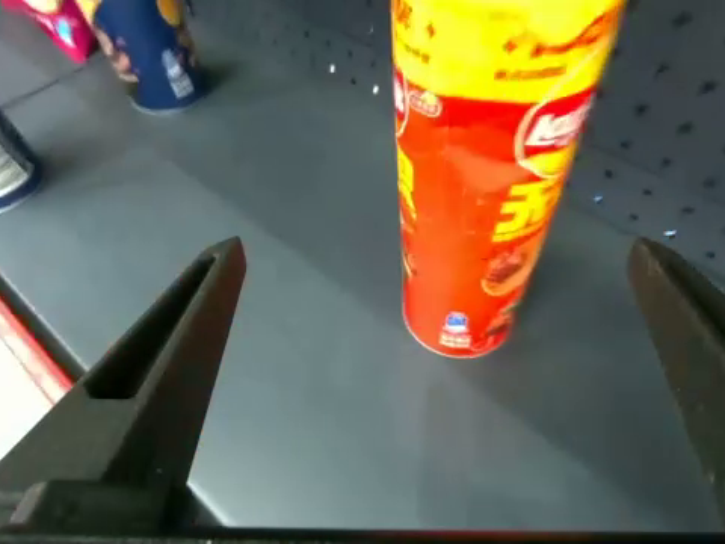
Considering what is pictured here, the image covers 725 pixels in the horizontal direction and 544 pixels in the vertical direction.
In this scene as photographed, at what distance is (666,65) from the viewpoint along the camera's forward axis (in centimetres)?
24.3

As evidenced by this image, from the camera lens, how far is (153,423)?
0.082 meters

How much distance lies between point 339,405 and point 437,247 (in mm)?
115

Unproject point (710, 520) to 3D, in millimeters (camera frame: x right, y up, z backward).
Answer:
(166, -118, -224)

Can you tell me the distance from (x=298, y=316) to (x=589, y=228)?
0.203m

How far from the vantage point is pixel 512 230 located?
7.32 inches

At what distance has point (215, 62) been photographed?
1.531 ft

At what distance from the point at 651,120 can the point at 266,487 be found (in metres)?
0.282

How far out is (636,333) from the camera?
28.3cm

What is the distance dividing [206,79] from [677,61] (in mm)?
361

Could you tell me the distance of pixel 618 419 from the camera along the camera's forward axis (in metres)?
0.255

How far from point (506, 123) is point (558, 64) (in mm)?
21

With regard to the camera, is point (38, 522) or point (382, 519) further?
point (382, 519)

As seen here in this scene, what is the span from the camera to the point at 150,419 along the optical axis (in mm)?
81

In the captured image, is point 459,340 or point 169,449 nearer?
point 169,449

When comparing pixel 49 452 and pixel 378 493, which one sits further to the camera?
pixel 378 493

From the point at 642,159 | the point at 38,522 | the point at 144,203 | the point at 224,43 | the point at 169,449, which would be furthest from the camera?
the point at 224,43

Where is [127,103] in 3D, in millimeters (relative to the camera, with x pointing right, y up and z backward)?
(-200, 144, -438)

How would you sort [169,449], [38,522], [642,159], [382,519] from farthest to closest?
[642,159] → [382,519] → [169,449] → [38,522]

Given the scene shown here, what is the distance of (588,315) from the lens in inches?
11.50

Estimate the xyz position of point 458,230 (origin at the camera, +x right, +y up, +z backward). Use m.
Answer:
(0.037, 0.016, -0.187)

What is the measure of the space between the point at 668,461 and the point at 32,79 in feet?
1.907

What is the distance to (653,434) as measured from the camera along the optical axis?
249 mm
